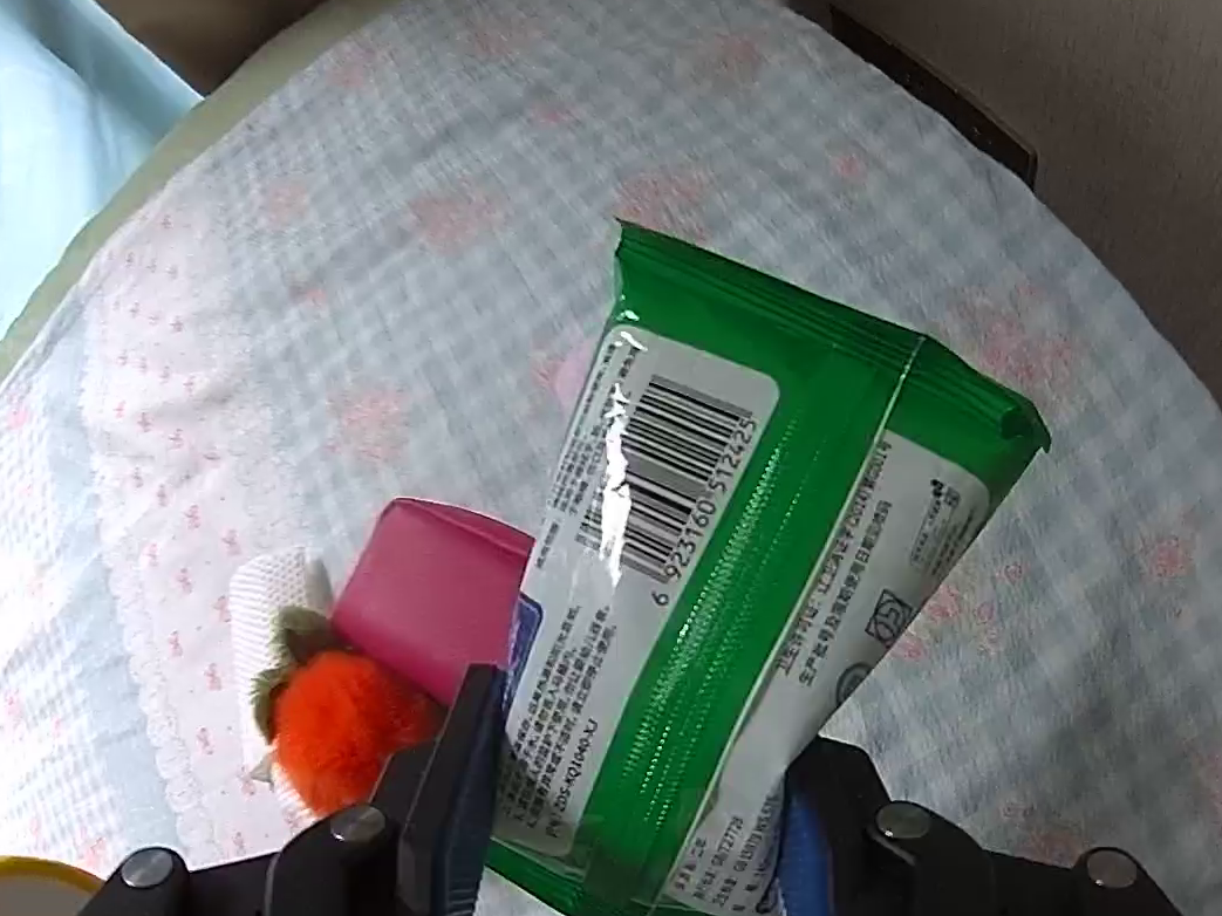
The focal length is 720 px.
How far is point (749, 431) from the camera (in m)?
0.090
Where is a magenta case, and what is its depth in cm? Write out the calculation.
Location: (429, 600)
Opposite edges: (399, 674), (479, 515)
Apparent span = √((479 − 399)² + (674 − 515)²) = 178 px
True span ≈ 6.9 cm
Distance = focal length × true span ÷ apparent span = 720 × 6.9 ÷ 178 = 27.9 cm
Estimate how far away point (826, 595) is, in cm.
8.7
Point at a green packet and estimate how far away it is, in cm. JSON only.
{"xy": [773, 472], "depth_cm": 8.9}
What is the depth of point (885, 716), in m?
0.236
